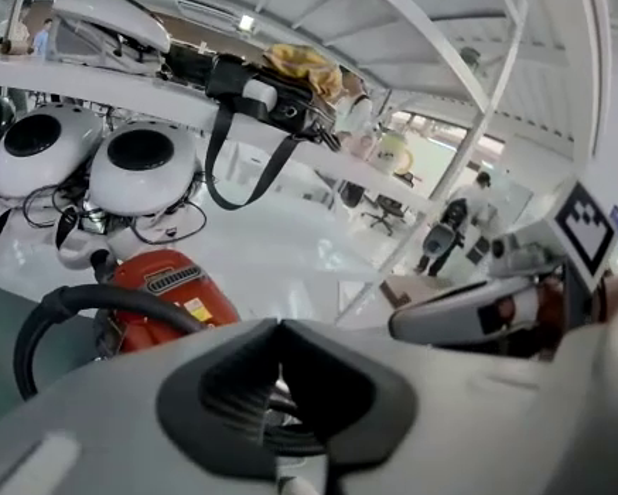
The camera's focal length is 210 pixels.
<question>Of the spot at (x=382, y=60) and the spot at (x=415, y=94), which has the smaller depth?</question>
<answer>The spot at (x=382, y=60).</answer>
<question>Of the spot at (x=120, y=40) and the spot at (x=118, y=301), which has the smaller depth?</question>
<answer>The spot at (x=118, y=301).</answer>
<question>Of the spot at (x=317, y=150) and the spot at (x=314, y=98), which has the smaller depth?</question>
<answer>The spot at (x=314, y=98).</answer>
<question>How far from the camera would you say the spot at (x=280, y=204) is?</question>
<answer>105.8 cm.</answer>
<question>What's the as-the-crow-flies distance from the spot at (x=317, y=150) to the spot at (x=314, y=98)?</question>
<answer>11.7 cm.</answer>
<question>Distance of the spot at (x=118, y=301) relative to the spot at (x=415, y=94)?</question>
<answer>127.7 cm.</answer>
